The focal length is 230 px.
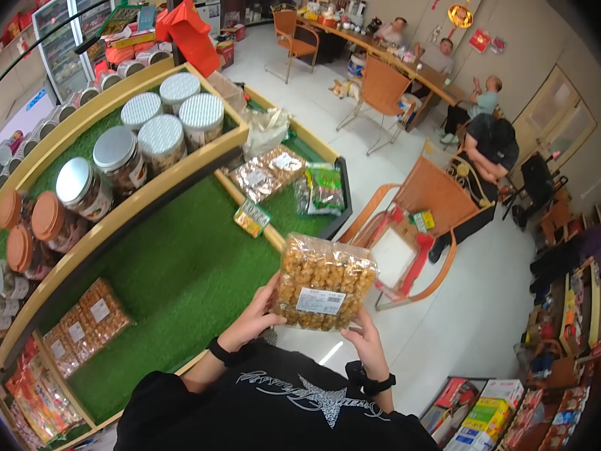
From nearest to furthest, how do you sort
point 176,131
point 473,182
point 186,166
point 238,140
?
1. point 176,131
2. point 186,166
3. point 238,140
4. point 473,182

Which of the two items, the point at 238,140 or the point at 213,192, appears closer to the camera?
the point at 238,140

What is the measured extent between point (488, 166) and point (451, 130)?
121.7cm

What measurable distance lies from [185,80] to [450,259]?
50.93 inches

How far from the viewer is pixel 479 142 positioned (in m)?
1.393

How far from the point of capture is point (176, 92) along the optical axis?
0.396 meters

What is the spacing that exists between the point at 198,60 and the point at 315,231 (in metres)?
0.785

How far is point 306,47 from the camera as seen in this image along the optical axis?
204.7 cm

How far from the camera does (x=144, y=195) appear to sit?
38.1 cm

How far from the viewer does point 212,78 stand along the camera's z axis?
1034 mm

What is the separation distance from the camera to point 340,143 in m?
2.088

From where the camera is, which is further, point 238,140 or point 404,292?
point 404,292

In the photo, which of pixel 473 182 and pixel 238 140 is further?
pixel 473 182

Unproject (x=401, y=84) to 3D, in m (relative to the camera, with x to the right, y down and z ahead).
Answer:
(0.760, -1.040, 1.359)

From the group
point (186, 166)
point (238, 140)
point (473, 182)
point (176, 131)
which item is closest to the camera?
point (176, 131)

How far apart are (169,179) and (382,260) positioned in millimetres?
1070

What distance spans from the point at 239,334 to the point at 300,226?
26.85 inches

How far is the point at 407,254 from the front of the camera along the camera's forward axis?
3.925 ft

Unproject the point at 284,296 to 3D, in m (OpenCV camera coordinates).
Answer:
(-0.028, 0.129, 0.405)

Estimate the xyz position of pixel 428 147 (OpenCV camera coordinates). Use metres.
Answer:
(0.600, -0.359, 0.914)

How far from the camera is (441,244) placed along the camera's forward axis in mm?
1653

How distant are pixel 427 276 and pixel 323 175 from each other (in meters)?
1.431

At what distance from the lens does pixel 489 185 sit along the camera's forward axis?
1479 mm
